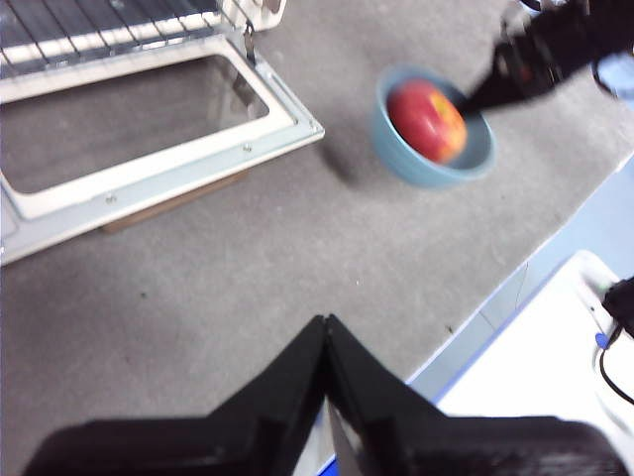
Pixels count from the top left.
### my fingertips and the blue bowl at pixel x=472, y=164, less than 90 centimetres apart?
yes

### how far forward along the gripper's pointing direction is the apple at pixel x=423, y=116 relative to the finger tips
roughly 32.9 centimetres

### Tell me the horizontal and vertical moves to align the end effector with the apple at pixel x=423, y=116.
right 9.1 centimetres / up 3.1 centimetres

